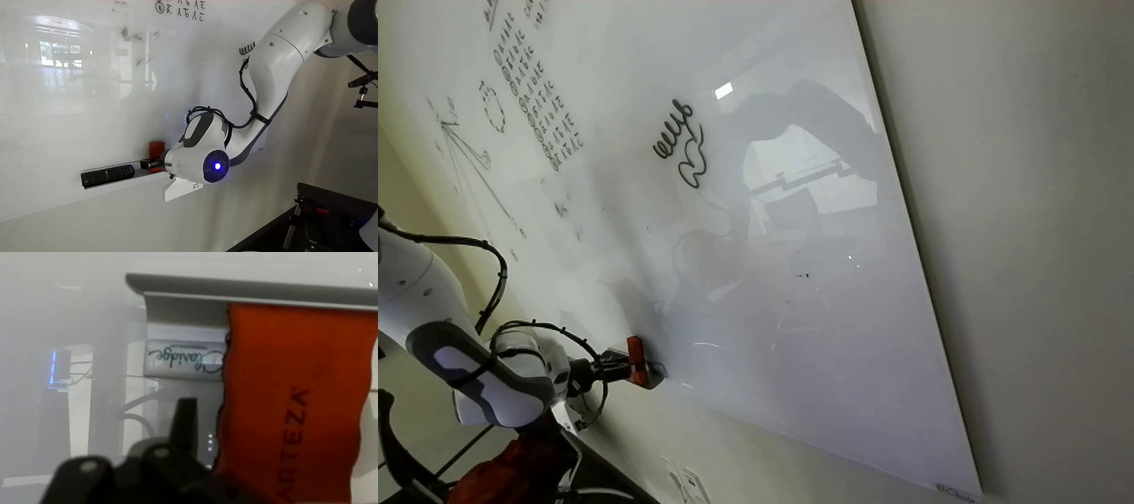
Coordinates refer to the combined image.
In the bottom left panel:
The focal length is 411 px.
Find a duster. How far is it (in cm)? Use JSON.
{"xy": [297, 355], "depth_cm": 15.4}
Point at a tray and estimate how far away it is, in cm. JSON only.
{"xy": [257, 289], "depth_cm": 14.7}
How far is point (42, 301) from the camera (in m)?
0.213
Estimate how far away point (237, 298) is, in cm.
14.2
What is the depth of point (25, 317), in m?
0.213
